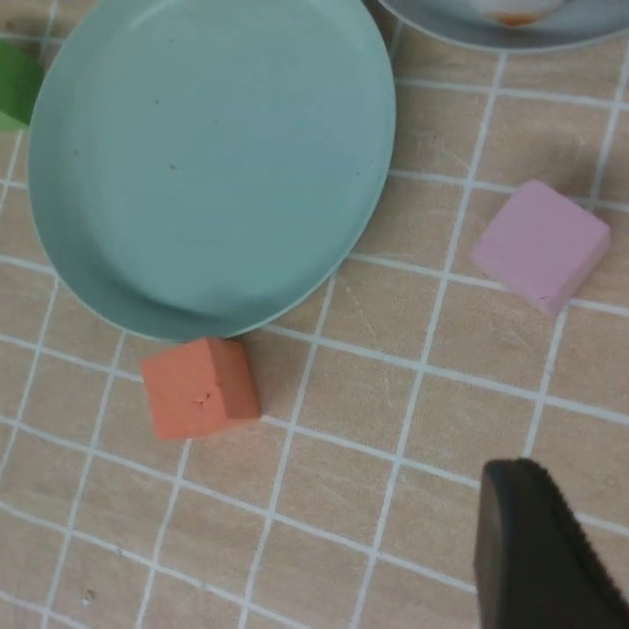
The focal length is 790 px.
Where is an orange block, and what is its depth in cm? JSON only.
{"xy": [202, 396], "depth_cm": 32.9}
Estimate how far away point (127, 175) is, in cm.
39.4
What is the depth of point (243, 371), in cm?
35.2
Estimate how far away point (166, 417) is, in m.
0.334
